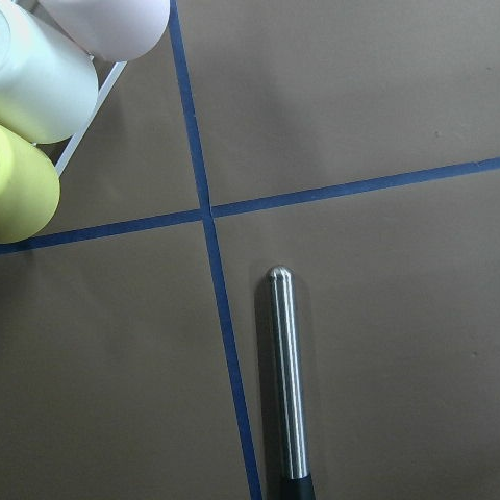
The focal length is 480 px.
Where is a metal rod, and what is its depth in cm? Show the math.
Pixel: (288, 361)
Edge pixels: (280, 265), (296, 478)
Apparent span = √((296 - 280)² + (478 - 265)²) = 214 px
Real span ≈ 17.4 cm
Depth = focal length × real span / apparent span = 480 × 17.4 / 214 = 39.0 cm
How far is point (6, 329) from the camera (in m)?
0.413
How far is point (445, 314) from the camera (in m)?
0.414
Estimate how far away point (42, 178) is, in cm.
30.8
